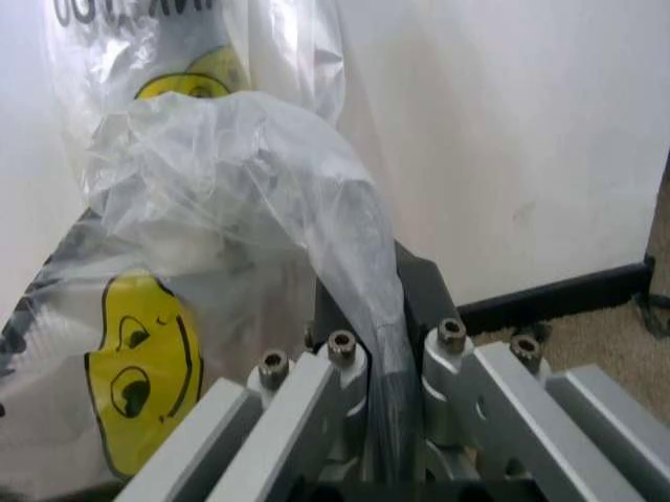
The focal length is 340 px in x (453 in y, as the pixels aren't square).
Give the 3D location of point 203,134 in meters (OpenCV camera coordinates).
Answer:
(-0.048, -0.034, 0.128)

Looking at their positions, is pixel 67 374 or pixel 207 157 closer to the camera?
pixel 207 157

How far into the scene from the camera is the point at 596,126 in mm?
405

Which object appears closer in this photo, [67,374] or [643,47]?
[67,374]

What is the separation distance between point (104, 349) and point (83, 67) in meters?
0.279

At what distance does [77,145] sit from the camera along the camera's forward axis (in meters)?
0.376

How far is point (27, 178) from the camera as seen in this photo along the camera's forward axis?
0.447m

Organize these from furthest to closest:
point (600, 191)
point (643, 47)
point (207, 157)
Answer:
point (600, 191)
point (643, 47)
point (207, 157)

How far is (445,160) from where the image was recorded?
0.425 m

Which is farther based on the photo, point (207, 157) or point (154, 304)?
point (154, 304)

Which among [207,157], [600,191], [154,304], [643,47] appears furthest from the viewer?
[600,191]

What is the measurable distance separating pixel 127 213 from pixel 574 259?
0.554 metres

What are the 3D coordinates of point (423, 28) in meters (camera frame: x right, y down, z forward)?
(0.100, -0.182, 0.364)

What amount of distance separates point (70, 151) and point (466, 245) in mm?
503

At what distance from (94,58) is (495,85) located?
0.429 meters

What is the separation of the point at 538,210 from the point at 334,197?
0.455m

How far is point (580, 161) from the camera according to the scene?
0.423 metres

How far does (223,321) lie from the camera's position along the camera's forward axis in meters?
0.159

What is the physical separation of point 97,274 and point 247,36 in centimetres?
17.3

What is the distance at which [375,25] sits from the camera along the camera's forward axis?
36.3cm

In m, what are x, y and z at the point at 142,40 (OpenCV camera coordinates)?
(-0.184, -0.157, 0.330)

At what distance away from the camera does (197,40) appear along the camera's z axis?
334 millimetres

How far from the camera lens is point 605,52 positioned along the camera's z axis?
1.218 feet
